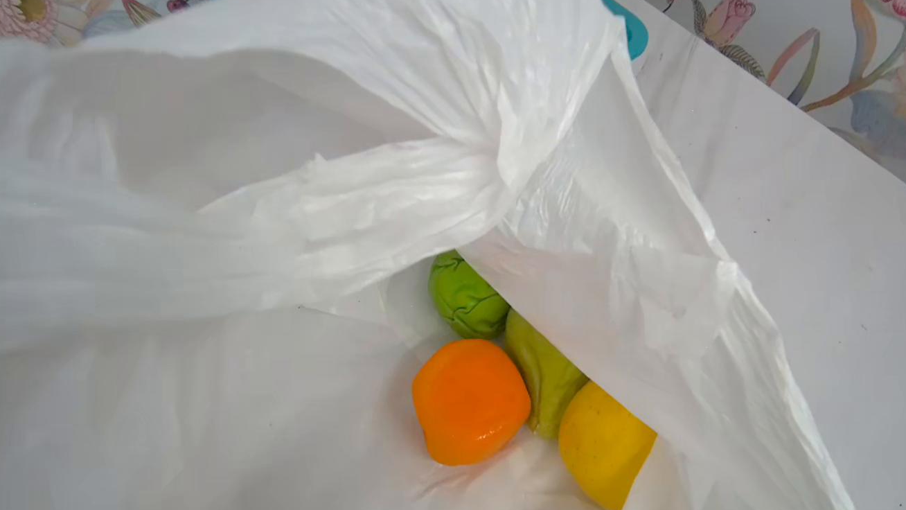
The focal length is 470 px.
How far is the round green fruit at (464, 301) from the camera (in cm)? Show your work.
Actual size ≈ 6.4 cm
Endpoints: (432, 268), (500, 337)
Apparent size = √((500 - 432)² + (337 - 268)²) = 97 px
Distance from the camera = focal length · actual size / apparent size = 470 · 6.4 / 97 = 31.0 cm
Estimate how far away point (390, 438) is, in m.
0.309
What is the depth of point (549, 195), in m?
0.174
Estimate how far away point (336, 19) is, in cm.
9.9
